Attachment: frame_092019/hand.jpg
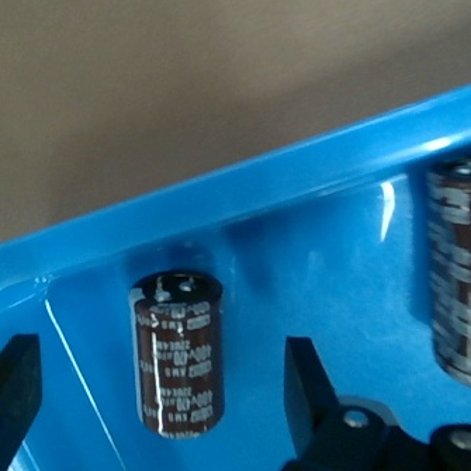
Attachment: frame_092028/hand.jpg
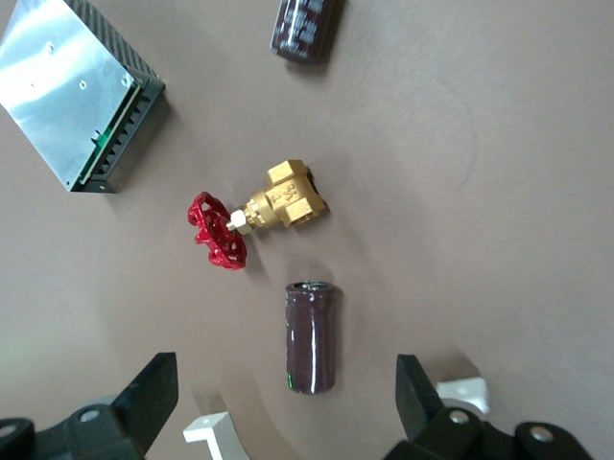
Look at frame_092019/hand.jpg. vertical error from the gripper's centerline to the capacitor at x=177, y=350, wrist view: 0.7 cm up
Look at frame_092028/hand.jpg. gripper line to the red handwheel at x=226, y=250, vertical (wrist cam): 4.8 cm up
